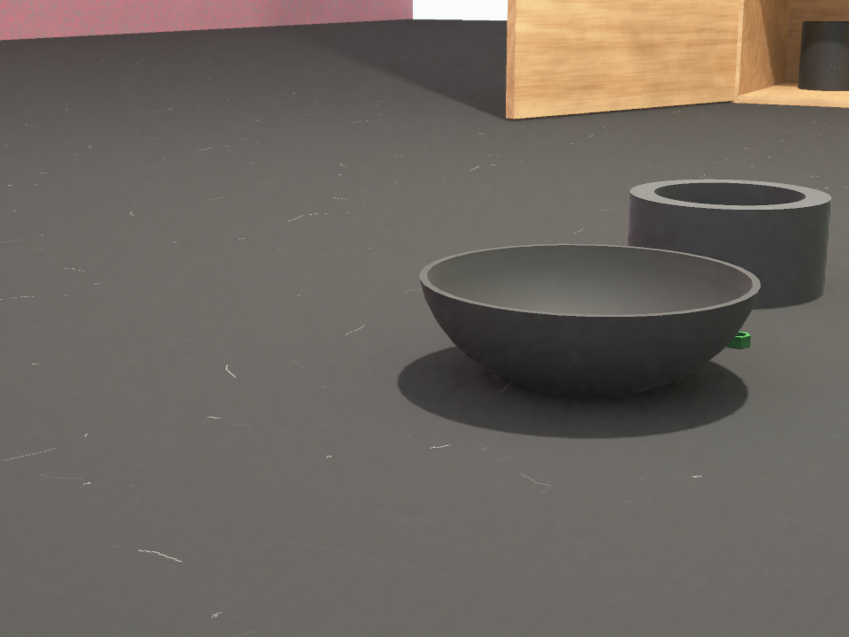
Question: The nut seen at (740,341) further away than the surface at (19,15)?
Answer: No.

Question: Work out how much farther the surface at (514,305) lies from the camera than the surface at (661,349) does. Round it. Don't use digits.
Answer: Four inches.

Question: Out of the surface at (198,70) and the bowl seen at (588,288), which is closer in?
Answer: The bowl seen at (588,288).

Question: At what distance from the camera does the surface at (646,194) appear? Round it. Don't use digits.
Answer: Twenty-seven inches.

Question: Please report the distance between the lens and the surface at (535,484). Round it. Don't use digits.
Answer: Seventeen inches.

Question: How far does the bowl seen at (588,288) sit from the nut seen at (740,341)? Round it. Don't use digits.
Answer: Three inches.

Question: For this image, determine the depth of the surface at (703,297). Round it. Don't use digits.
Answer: Twenty-two inches.

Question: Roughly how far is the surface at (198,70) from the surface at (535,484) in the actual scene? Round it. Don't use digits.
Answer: Eighty inches.

